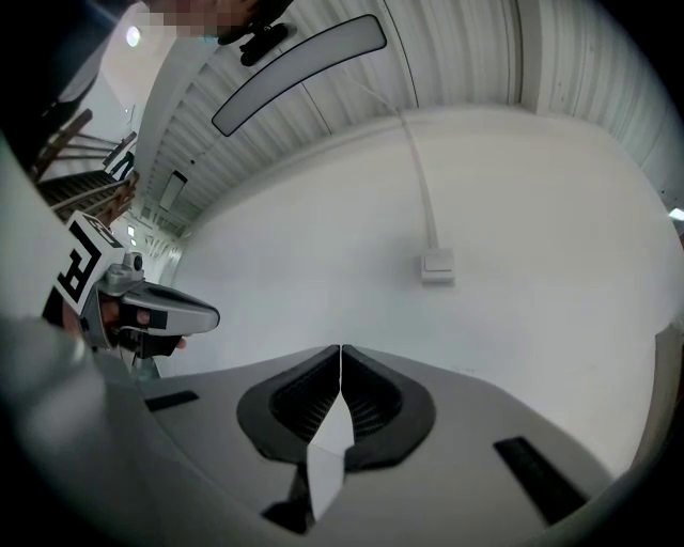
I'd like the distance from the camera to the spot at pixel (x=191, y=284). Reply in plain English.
116.9 cm.
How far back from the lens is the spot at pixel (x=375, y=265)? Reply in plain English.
The depth is 50.4 cm.
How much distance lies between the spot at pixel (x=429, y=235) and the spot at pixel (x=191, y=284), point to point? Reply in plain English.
About 181.5 cm, straight-line.
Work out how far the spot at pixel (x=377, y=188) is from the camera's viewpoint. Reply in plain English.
The spot at pixel (x=377, y=188) sits about 63.6 cm away.
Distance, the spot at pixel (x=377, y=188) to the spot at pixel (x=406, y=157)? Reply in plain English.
That's roughly 23.7 cm.
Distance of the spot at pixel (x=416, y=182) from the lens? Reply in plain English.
56.9 cm.
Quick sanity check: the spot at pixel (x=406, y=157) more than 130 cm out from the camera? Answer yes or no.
no
